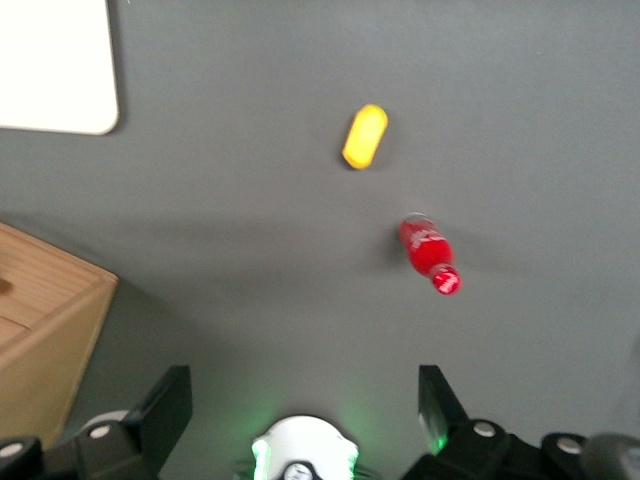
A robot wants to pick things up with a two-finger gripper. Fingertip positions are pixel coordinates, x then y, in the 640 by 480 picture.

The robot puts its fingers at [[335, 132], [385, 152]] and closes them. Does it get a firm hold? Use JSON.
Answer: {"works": true}

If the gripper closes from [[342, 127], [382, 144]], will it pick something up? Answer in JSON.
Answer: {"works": true}

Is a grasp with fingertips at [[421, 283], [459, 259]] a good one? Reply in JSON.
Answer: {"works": true}

